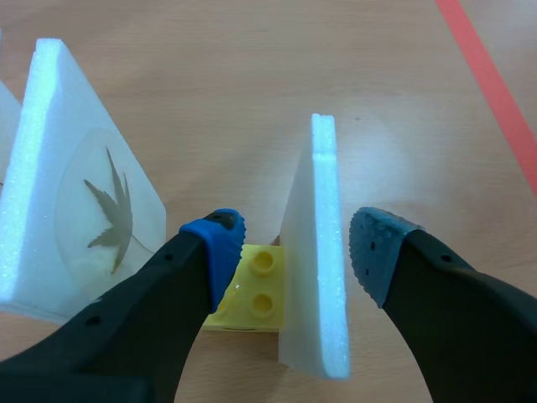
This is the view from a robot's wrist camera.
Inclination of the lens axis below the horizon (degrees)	64
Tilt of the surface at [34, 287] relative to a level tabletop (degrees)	87
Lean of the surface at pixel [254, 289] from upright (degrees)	80
